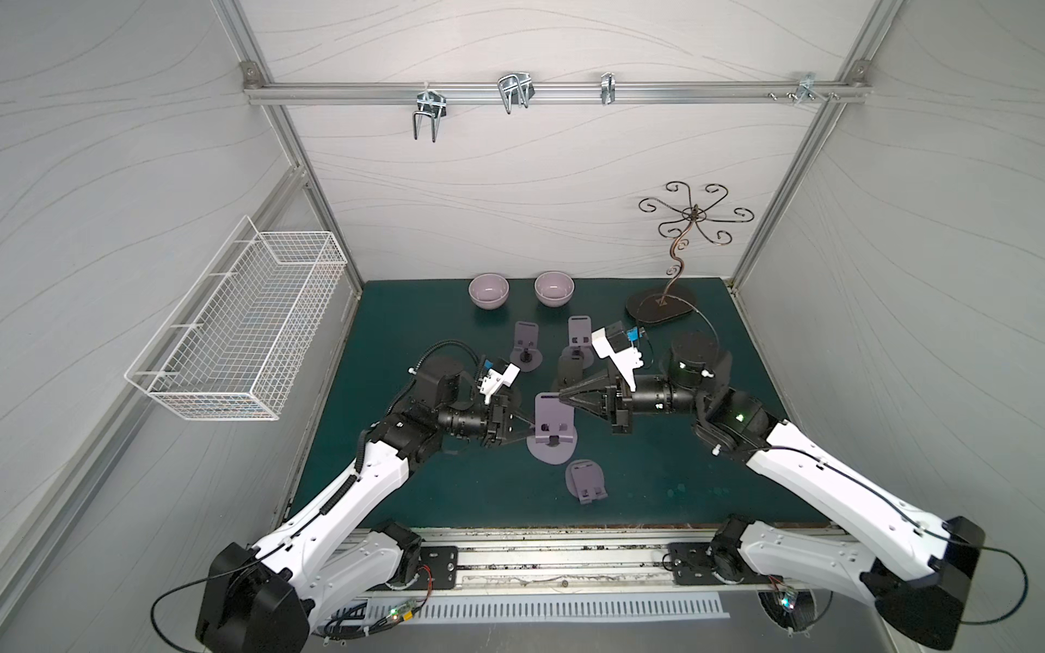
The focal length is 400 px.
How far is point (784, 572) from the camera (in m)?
0.58
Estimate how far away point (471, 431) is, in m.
0.64
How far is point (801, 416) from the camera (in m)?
1.00
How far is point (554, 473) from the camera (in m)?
0.86
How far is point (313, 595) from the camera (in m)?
0.47
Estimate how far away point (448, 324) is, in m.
1.27
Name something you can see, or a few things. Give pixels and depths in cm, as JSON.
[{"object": "brown metal jewelry tree", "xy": [647, 306], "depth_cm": 116.9}, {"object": "white vent strip", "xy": [550, 606], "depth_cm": 71.6}, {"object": "aluminium base rail", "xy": [497, 562], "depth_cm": 76.6}]
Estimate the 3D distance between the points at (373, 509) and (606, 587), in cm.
47.7
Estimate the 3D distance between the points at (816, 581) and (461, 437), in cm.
53.7
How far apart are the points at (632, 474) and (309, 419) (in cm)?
79.7
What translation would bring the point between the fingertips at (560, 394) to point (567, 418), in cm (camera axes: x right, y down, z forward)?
1.2, 3.9, 1.2
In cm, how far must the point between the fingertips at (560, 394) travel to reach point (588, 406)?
4.5
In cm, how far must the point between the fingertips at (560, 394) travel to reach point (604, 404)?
6.6
